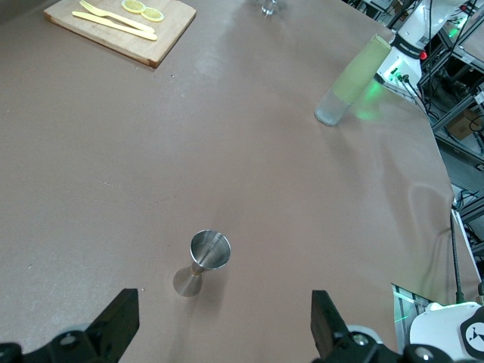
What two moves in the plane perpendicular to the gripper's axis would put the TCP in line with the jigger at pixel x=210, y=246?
left 3.0 cm and down 2.6 cm
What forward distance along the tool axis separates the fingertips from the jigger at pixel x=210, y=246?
18.0 cm
